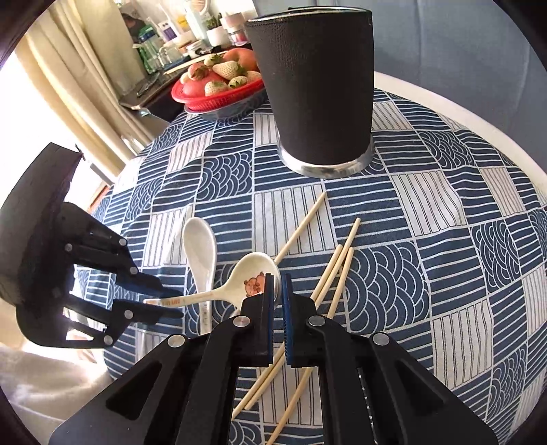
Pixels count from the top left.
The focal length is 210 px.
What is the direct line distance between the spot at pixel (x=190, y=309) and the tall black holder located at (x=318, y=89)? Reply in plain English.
21.8 centimeters or so.

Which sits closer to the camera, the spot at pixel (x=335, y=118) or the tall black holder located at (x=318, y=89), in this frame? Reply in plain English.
The nearer one is the tall black holder located at (x=318, y=89).

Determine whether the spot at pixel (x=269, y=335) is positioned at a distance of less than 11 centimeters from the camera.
Yes.

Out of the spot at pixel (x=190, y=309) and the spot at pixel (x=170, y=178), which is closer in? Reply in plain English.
the spot at pixel (x=190, y=309)

